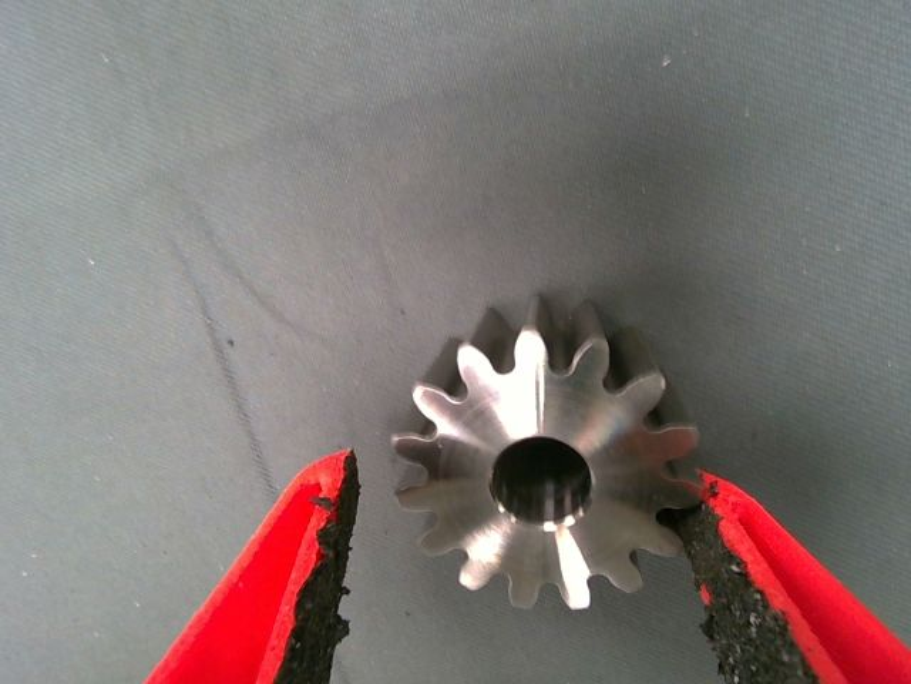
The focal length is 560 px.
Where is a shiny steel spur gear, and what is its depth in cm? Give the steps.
Position in the image: (517, 495)
Endpoints: (465, 551), (647, 368)
Size in the image = √((647 - 465)² + (551 - 368)²) = 258 px
Real size ≈ 4.0 cm
Depth = focal length · real size / size in the image = 560 · 4.0 / 258 = 8.7 cm
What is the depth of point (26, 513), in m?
0.15
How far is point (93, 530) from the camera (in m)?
0.15
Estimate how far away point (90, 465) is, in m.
0.14
